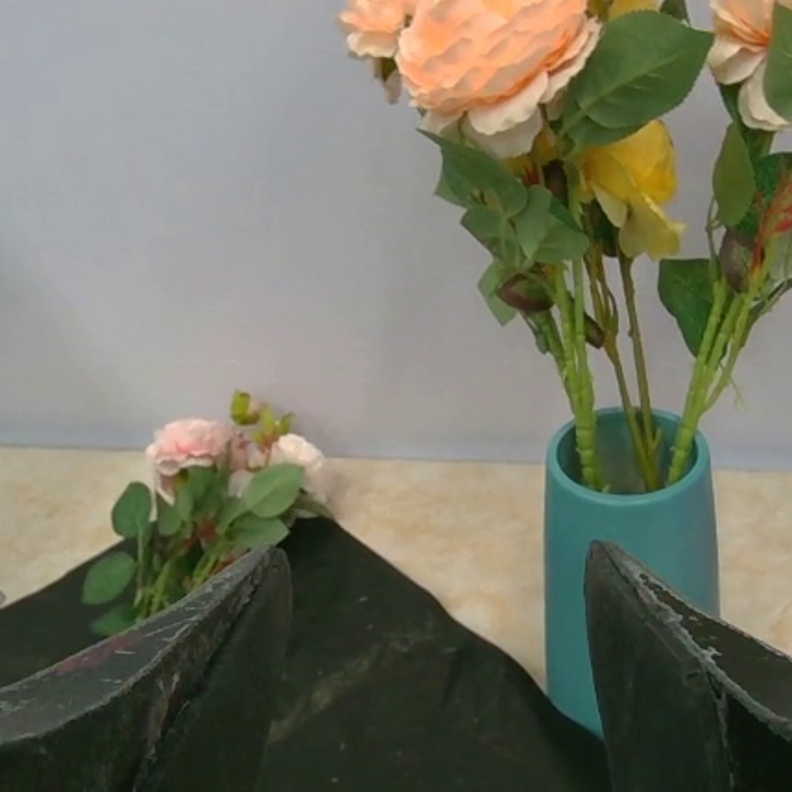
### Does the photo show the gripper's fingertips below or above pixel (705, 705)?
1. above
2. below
1.

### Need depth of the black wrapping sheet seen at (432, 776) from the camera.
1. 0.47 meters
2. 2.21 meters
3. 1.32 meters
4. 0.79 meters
1.

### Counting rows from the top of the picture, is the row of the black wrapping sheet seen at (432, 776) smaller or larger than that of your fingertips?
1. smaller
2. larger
2.

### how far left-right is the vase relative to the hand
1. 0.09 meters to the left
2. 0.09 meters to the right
2.

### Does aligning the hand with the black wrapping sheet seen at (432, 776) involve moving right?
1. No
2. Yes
1.

